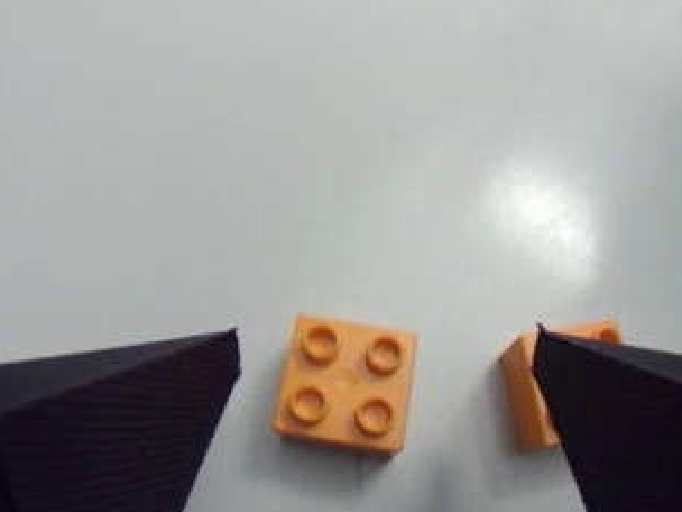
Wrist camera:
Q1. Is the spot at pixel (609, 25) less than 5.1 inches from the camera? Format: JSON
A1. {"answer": false}

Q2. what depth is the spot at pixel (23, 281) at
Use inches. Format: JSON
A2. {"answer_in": 6}

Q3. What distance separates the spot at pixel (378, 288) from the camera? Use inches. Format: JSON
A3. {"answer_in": 6}

